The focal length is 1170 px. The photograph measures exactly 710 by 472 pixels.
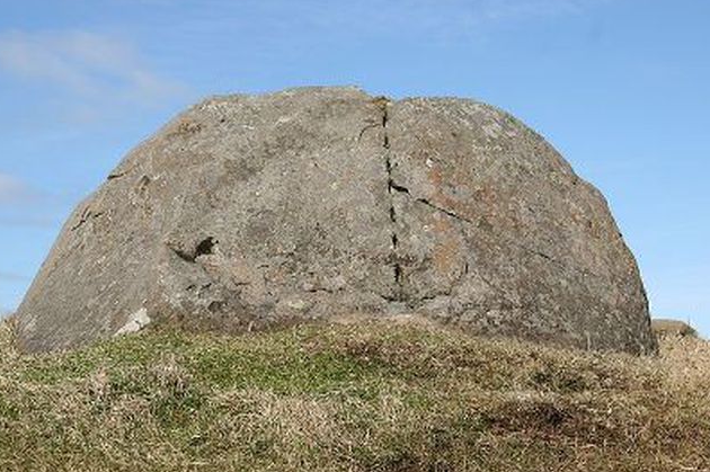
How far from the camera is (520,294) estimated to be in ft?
55.1

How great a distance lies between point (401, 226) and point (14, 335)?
21.4 feet

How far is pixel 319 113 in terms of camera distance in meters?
18.4

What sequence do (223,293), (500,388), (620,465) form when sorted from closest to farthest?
(620,465) < (500,388) < (223,293)

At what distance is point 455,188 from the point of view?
17.4 metres

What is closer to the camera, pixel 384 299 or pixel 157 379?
pixel 157 379

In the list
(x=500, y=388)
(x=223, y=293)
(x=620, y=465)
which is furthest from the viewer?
(x=223, y=293)

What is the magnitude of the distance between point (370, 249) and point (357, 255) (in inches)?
7.7

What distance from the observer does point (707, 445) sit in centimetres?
1204

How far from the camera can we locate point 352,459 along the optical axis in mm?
11016

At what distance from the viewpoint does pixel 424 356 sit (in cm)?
1407

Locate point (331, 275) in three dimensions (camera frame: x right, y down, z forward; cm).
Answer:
(-32, 55, 1642)

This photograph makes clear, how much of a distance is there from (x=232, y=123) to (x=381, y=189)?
279 cm

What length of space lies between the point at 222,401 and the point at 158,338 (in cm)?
347

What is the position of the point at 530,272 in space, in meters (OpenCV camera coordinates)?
(2.55, 0.53, 17.13)

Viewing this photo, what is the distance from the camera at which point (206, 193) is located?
1719 centimetres

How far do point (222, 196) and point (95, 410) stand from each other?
19.0 feet

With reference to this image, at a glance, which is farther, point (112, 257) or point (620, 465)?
point (112, 257)

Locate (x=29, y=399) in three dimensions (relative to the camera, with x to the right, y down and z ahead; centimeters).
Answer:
(-339, 170, 1219)

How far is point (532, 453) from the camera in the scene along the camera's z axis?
11340mm

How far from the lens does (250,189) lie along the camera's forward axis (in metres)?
17.2

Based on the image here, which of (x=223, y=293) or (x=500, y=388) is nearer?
(x=500, y=388)

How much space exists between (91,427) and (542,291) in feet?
25.3
